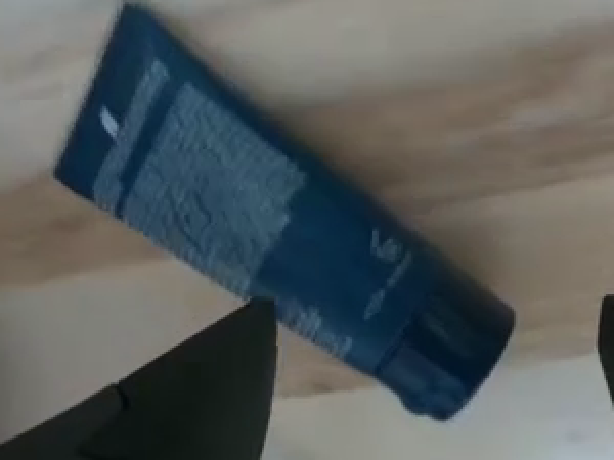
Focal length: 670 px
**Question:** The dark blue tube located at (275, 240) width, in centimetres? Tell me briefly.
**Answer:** The dark blue tube located at (275, 240) is roughly 3.6cm across.

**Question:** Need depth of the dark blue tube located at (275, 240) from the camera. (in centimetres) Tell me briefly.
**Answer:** The range from the camera to the dark blue tube located at (275, 240) is 14.1cm.

